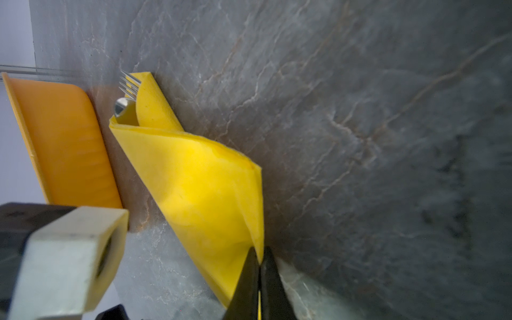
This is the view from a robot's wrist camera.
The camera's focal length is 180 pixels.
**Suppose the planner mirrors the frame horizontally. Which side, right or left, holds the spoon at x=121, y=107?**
right

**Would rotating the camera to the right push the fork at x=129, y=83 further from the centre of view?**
yes

